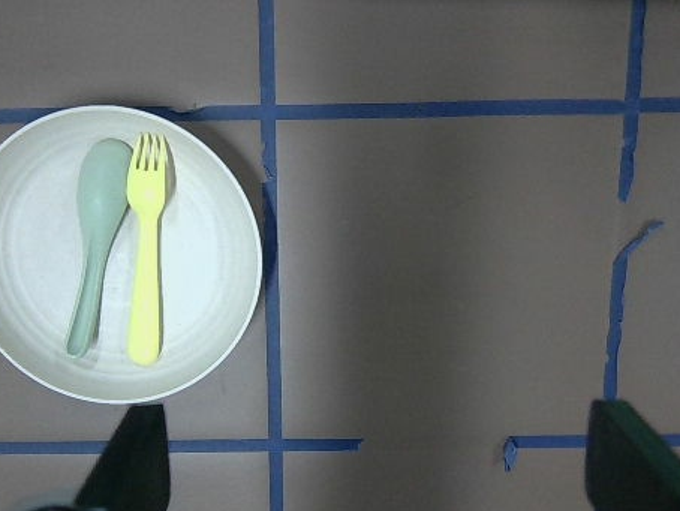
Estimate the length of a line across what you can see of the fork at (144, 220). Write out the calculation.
Actual size ≈ 15.7 cm
Opposite edges: (140, 363), (148, 134)
Size in the image = √((148 − 140)² + (363 − 134)²) = 229 px
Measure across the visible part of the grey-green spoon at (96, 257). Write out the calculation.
Actual size ≈ 14.5 cm
Opposite edges: (89, 346), (106, 140)
Size in the image = √((106 − 89)² + (346 − 140)²) = 207 px
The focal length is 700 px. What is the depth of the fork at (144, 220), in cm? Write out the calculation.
Distance = focal length × actual size ÷ size in the image = 700 × 15.7 ÷ 229 = 48.0 cm
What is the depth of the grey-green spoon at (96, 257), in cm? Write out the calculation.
Distance = focal length × actual size ÷ size in the image = 700 × 14.5 ÷ 207 = 49.0 cm
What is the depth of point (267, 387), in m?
0.51
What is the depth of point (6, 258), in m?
0.48
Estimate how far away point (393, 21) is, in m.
0.45
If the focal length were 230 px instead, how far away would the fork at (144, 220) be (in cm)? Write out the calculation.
Distance = focal length × actual size ÷ size in the image = 230 × 15.7 ÷ 229 = 15.8 cm
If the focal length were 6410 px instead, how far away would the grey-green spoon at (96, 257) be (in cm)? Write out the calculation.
Distance = focal length × actual size ÷ size in the image = 6410 × 14.5 ÷ 207 = 449.0 cm
